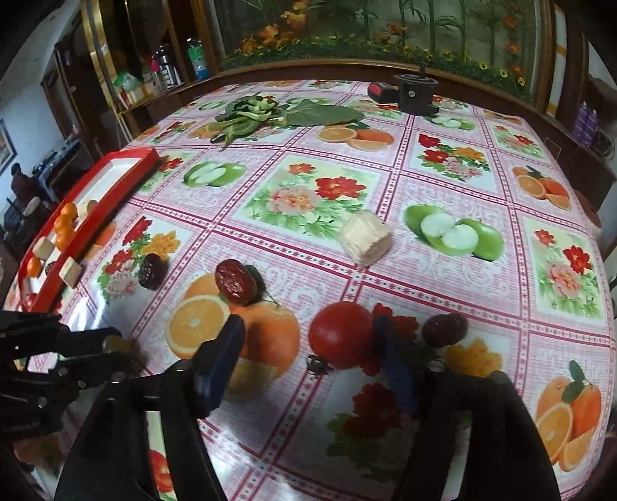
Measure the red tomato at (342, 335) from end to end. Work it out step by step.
Physical size ≈ 2.8 cm
Edge pixels: (308, 335), (372, 335)
Apparent size = 372 - 308 = 64 px
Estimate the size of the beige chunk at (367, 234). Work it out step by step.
Physical size ≈ 2.7 cm
Edge pixels: (348, 254), (381, 221)
Apparent size = √((381 - 348)² + (254 - 221)²) = 47 px
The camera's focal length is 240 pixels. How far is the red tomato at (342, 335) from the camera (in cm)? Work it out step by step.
Distance = focal length · physical size / apparent size = 240 · 2.8 / 64 = 10.5 cm
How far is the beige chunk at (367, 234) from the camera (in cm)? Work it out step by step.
Distance = focal length · physical size / apparent size = 240 · 2.7 / 47 = 13.8 cm
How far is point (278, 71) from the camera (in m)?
0.940
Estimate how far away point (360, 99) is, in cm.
34.6
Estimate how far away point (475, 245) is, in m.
0.144
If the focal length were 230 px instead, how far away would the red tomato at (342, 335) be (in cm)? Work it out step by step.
Distance = focal length · physical size / apparent size = 230 · 2.8 / 64 = 10.1 cm
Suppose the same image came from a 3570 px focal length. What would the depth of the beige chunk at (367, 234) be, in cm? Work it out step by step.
Distance = focal length · physical size / apparent size = 3570 · 2.7 / 47 = 205.1 cm
